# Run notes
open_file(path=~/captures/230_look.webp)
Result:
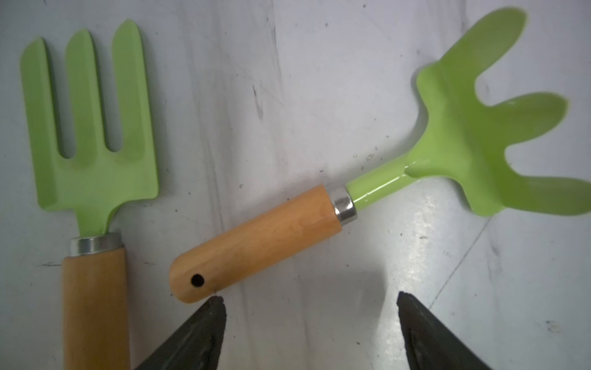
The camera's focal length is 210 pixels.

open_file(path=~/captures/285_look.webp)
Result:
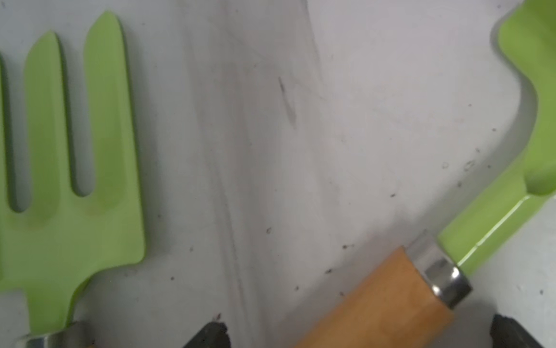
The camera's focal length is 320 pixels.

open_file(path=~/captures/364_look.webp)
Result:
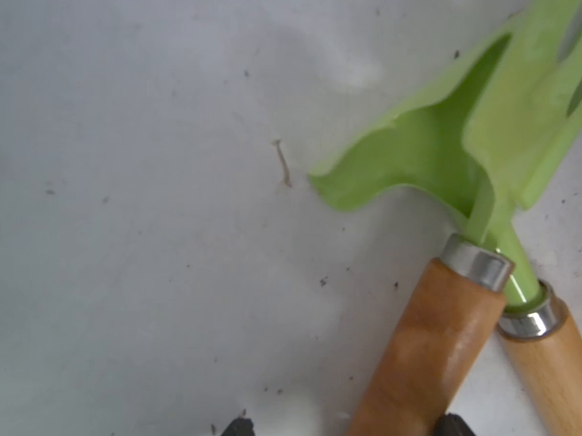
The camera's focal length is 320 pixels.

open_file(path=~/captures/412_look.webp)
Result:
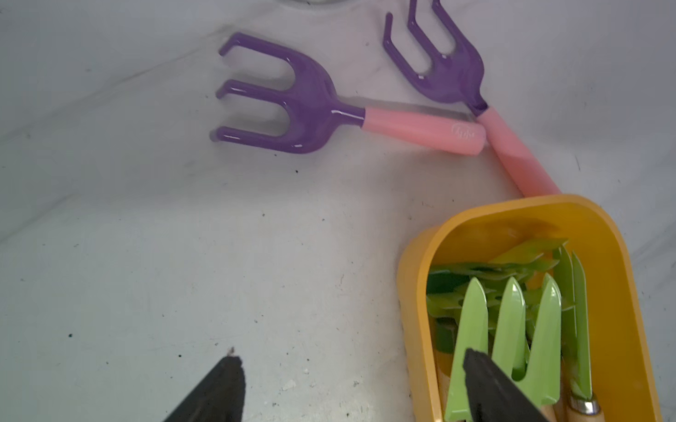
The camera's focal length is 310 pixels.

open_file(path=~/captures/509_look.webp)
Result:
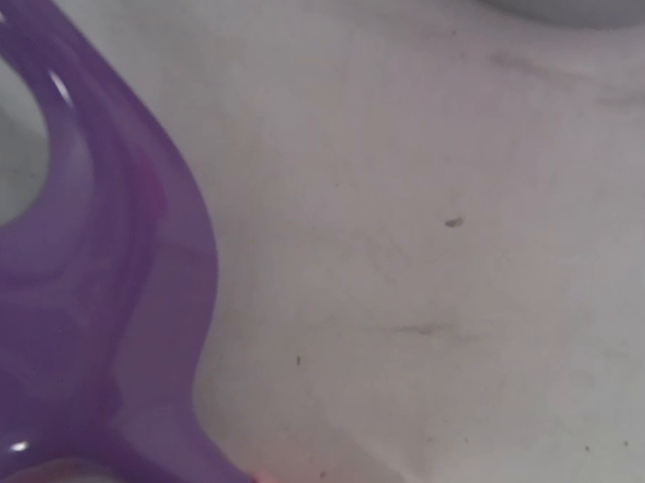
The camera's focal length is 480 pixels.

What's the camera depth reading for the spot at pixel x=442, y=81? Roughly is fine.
9 cm
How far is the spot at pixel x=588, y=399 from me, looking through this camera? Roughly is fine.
11 cm
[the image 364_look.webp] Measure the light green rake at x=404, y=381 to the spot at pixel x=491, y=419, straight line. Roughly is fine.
6 cm
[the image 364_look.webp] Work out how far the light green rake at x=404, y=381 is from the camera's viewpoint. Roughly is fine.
8 cm
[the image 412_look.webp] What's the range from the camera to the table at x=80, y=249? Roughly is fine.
20 cm
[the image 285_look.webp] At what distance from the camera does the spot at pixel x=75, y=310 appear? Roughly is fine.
13 cm
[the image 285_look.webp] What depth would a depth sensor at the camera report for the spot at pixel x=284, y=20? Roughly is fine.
10 cm
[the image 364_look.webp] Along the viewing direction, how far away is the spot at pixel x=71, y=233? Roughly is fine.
9 cm
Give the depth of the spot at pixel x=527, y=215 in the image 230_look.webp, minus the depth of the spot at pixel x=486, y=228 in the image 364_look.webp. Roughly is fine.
2 cm
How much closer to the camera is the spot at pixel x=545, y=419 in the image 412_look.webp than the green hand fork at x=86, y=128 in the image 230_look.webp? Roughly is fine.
3 cm
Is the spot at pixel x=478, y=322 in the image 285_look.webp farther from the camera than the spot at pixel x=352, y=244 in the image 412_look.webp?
No
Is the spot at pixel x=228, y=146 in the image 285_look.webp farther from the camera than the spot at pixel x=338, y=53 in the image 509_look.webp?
Yes
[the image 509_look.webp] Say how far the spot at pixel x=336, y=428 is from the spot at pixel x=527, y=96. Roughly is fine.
7 cm
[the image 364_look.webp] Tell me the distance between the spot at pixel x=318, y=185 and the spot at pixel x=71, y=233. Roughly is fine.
6 cm
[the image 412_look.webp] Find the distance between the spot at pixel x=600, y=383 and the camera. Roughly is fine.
22 cm
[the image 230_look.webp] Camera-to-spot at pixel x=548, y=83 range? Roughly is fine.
9 cm
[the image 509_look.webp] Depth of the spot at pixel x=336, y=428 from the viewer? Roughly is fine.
10 cm
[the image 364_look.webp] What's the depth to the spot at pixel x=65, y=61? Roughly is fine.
8 cm
